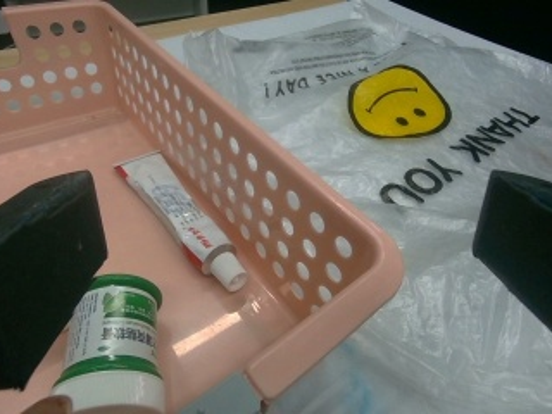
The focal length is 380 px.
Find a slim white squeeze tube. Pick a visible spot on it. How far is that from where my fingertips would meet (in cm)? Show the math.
Where the fingertips would meet: at (287, 191), depth ≈ 10.8 cm
Slim white squeeze tube: at (147, 173), depth ≈ 24.7 cm
Forward = object depth − fingertip depth = 24.7 − 10.8 = 13.9 cm
Right of the fingertips ≈ -8.6 cm
Down from the fingertips ≈ -1.8 cm
Straight-line distance = √(forward² + right² + down²) = √(13.9² + (-8.6)² + (-1.8)²) = 16.4 cm
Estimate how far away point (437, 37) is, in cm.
48.8
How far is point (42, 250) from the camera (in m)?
0.065
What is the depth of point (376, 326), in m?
0.195
